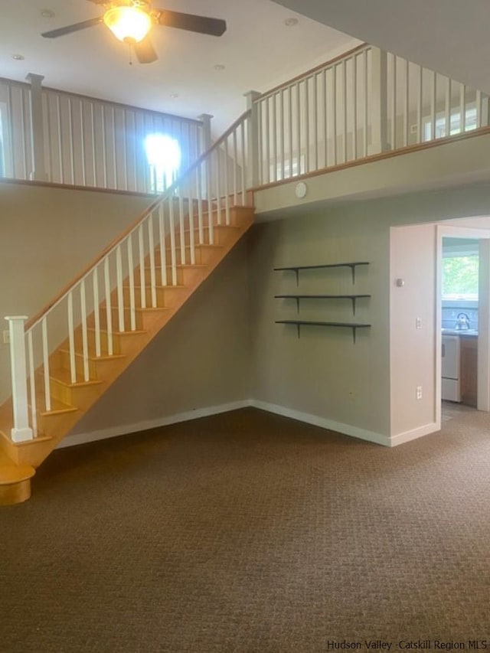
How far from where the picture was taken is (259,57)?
531 cm

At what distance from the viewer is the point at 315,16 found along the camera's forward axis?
1.59m

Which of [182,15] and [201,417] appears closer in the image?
[182,15]

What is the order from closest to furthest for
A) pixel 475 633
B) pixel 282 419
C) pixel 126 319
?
pixel 475 633 → pixel 126 319 → pixel 282 419

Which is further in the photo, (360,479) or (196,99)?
(196,99)

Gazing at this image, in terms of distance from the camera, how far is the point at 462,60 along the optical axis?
1902 mm

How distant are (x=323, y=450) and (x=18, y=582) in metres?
2.67

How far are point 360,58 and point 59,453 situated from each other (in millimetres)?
4668

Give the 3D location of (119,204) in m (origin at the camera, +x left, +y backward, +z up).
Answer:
(1.30, -4.86, 1.26)

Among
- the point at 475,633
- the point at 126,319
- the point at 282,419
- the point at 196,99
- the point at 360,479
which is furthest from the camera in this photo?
the point at 196,99

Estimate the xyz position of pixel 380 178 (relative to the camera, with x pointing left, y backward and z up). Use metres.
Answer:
(-1.05, -3.67, 1.15)

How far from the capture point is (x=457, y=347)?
588 centimetres

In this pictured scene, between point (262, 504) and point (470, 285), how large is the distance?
5057mm

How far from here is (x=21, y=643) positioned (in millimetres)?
2025

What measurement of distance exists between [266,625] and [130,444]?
2780 mm

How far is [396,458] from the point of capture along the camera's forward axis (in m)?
4.09

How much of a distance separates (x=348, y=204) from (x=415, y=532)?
295 centimetres

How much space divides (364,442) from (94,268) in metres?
2.92

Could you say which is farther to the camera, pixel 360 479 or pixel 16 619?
pixel 360 479

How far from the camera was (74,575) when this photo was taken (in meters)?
2.50

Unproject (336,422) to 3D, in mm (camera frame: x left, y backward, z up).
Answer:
(-949, -4902, -993)

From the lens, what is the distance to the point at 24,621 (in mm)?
2158

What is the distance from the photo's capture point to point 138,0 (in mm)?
3314
